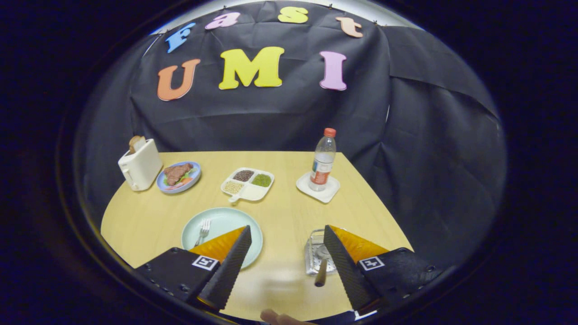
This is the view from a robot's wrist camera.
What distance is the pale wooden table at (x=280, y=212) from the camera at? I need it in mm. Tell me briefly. 390 mm.
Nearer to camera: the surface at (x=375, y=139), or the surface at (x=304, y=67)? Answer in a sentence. I'd say the surface at (x=304, y=67).
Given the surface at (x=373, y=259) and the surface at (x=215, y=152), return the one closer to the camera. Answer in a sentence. It's the surface at (x=373, y=259).
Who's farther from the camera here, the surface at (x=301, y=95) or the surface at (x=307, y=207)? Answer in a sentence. The surface at (x=301, y=95) is the farther one.
